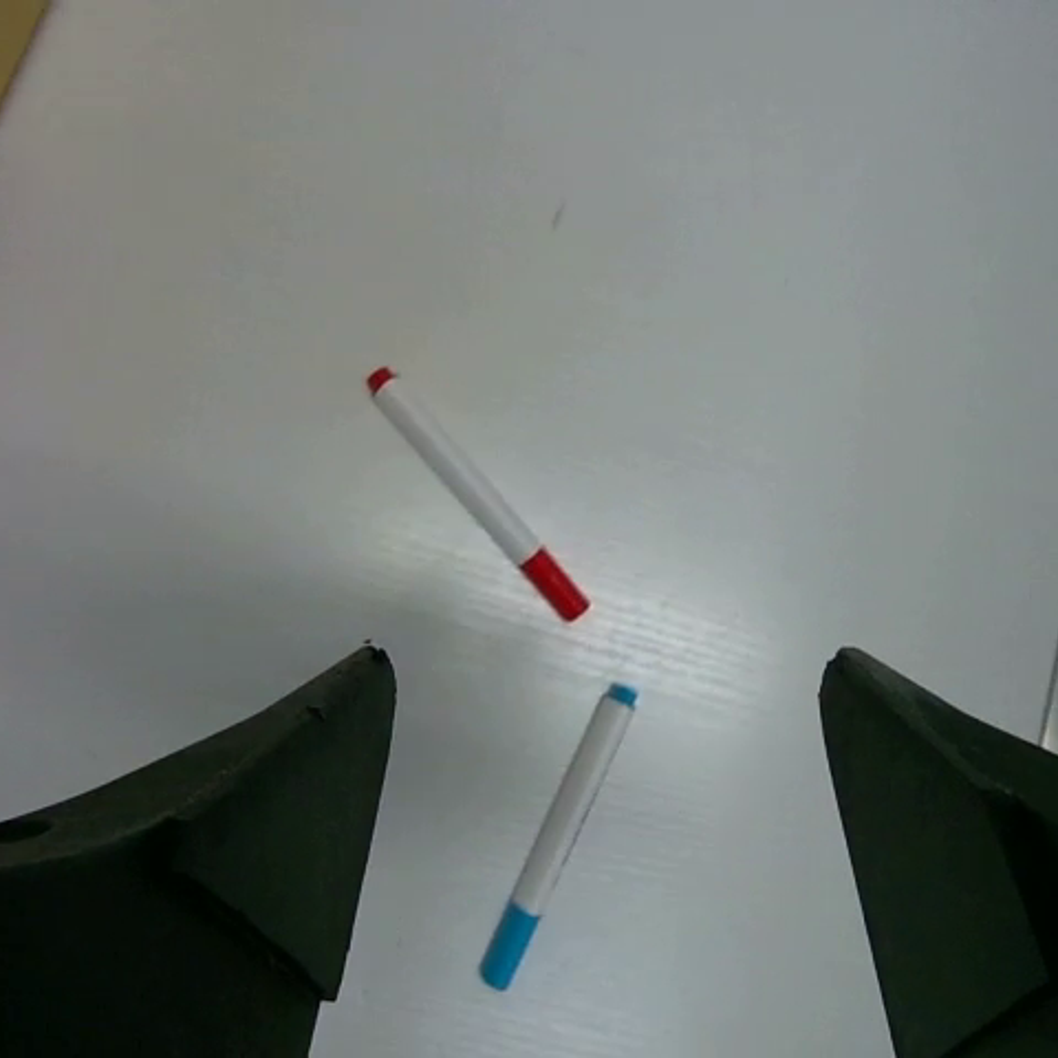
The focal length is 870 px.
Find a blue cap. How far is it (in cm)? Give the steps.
Location: (516, 924)
Opposite edges: (489, 986), (524, 912)
Size in the image = sqrt((524 - 489)^2 + (986 - 912)^2) = 82 px
True size ≈ 2.9 cm
Depth = focal length * true size / size in the image = 870 * 2.9 / 82 = 30.8 cm
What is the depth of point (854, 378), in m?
0.38
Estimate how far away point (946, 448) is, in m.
0.39
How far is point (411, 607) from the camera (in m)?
0.33
